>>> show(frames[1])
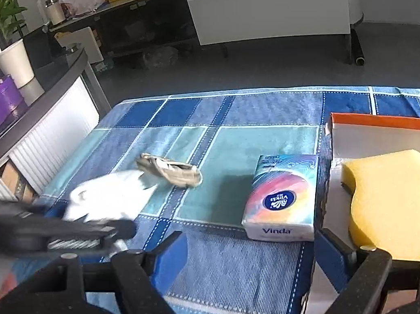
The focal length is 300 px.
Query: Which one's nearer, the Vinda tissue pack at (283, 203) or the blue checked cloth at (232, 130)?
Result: The Vinda tissue pack.
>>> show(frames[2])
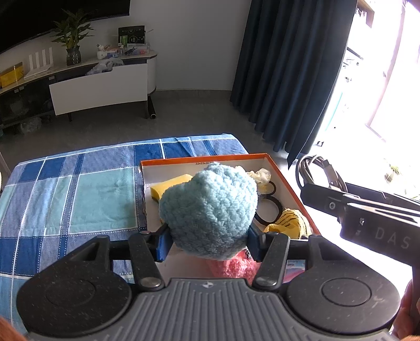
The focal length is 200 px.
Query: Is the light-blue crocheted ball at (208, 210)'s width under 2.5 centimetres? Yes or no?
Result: No.
